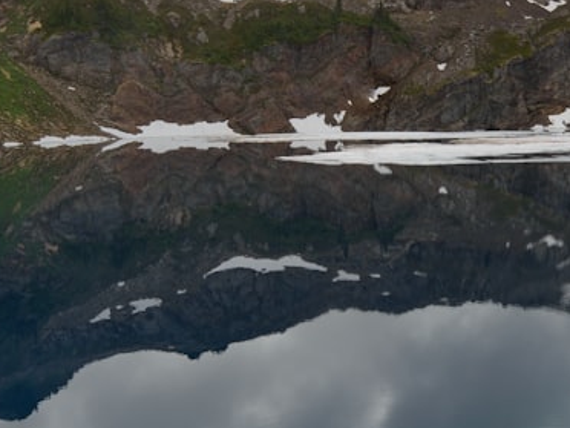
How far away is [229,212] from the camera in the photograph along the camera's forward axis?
213ft

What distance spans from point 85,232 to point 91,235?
1360mm

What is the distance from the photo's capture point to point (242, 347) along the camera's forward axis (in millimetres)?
32377

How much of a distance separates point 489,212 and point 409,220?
6.99 metres

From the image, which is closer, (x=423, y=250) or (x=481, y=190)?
(x=423, y=250)

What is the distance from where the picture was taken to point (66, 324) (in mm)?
36884

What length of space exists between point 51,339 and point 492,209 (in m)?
38.0

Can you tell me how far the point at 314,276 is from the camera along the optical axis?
143 ft

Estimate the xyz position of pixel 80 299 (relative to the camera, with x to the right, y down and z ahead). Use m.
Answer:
(-10.19, 4.53, 40.90)

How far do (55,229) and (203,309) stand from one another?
949 inches

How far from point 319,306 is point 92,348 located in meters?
10.8

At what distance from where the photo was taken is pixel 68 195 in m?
75.5

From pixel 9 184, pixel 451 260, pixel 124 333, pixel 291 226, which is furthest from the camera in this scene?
pixel 9 184

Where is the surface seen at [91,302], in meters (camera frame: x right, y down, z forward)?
(-9.54, 4.64, 40.36)

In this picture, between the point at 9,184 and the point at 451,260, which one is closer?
the point at 451,260

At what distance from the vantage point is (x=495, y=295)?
37.4 m

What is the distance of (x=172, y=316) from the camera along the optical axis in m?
37.4

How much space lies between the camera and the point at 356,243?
5135 cm

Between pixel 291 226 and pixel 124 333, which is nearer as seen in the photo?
pixel 124 333

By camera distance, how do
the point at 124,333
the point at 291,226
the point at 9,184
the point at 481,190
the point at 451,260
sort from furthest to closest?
the point at 9,184 > the point at 481,190 > the point at 291,226 > the point at 451,260 > the point at 124,333

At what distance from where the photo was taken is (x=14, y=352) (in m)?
33.1

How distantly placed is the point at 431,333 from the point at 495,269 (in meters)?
12.4

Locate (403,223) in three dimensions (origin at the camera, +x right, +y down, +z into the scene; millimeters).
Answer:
(9416, 774, 56972)
